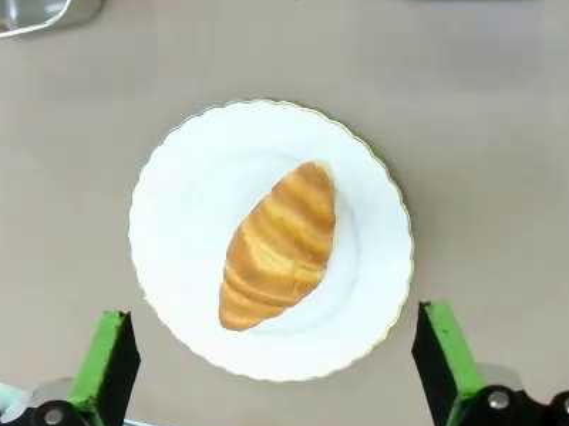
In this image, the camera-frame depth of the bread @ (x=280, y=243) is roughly 0.340 m.
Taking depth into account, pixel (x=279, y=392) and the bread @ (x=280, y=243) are 0.161 m apart.
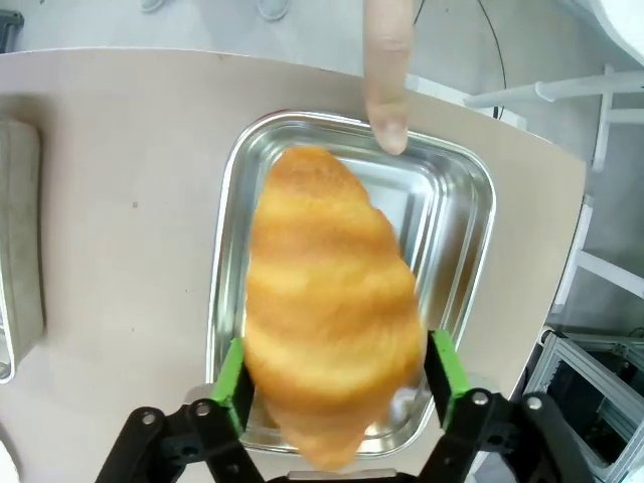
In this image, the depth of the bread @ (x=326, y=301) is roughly 0.101 m.
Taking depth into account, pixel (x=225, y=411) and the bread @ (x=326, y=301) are 0.044 m apart.
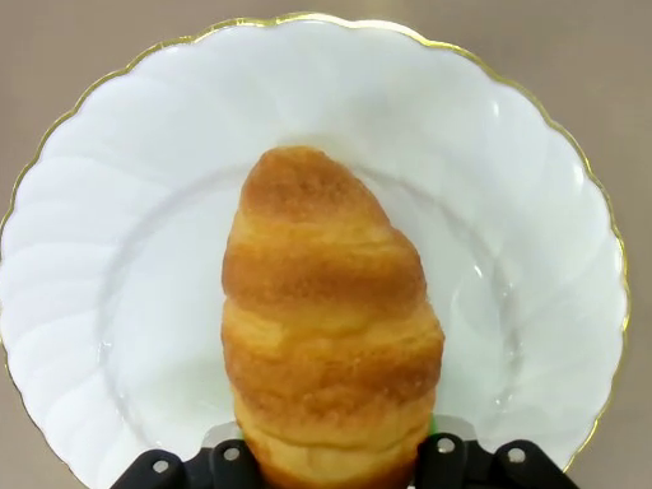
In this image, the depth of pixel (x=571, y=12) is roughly 0.113 m.
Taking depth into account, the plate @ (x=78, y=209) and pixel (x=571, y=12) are 0.159 m apart.
